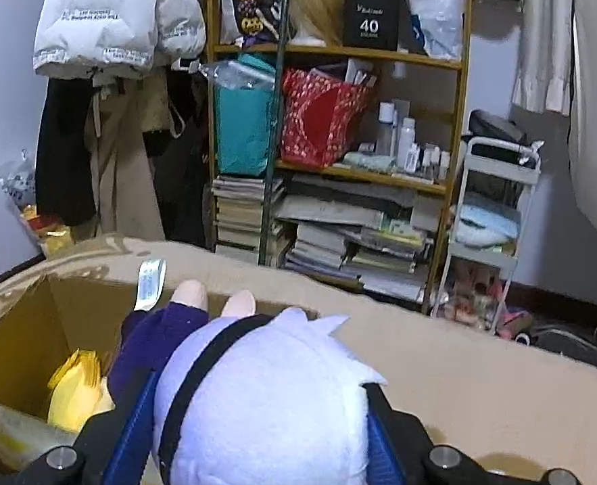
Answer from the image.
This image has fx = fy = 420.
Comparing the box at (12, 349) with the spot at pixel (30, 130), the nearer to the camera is the box at (12, 349).
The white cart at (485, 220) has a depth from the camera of 1021 mm.
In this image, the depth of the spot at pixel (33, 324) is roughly 305 mm.
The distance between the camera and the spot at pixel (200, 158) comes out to 1295 mm.
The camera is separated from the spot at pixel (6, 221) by 1132 mm.
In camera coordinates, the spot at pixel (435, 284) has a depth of 1135 mm.
